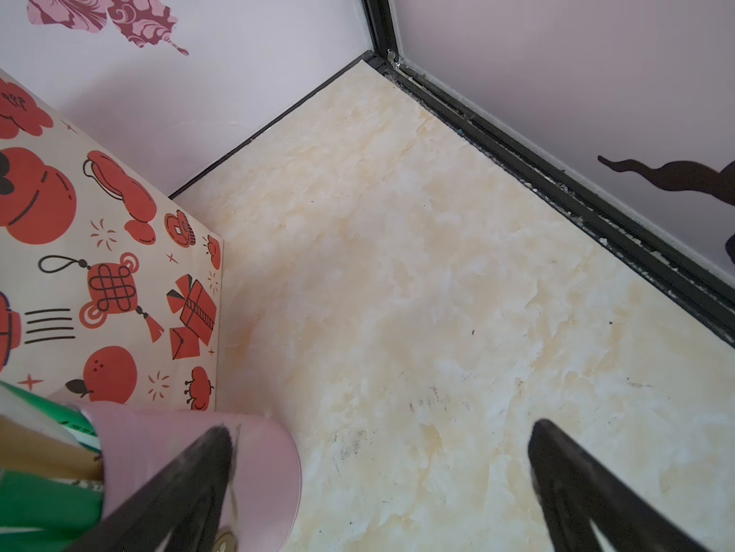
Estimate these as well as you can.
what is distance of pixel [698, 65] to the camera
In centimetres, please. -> 18.7 centimetres, roughly.
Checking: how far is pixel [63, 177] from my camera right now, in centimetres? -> The camera is 21.4 centimetres from pixel [63, 177].
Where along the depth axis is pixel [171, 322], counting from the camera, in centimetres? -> Maybe 26.9 centimetres.
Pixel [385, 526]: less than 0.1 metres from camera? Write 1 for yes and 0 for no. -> 0
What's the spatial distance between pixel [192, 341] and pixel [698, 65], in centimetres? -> 42.8 centimetres or so.
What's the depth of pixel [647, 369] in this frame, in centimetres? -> Looks like 21.3 centimetres.
